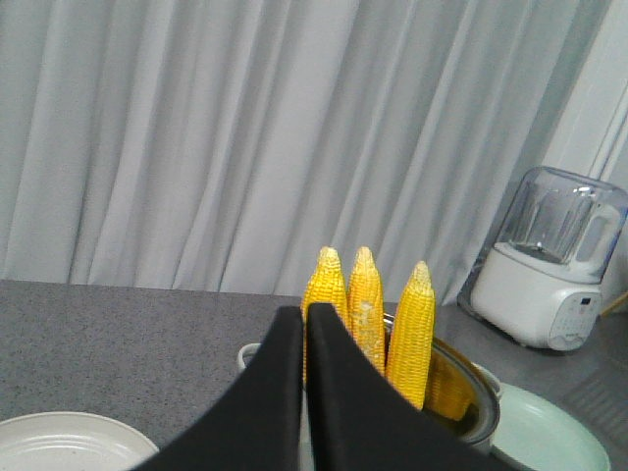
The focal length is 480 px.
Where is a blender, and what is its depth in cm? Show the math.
Location: (549, 266)
Edges: (514, 339), (595, 179)
Apparent span = sqrt((595 - 514)**2 + (339 - 179)**2) = 179 px
Actual span ~ 37.1 cm
Depth = focal length * actual span / apparent span = 480 * 37.1 / 179 = 99.5 cm
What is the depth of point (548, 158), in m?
1.105
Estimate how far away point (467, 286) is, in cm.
111.6
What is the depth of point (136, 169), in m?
0.728
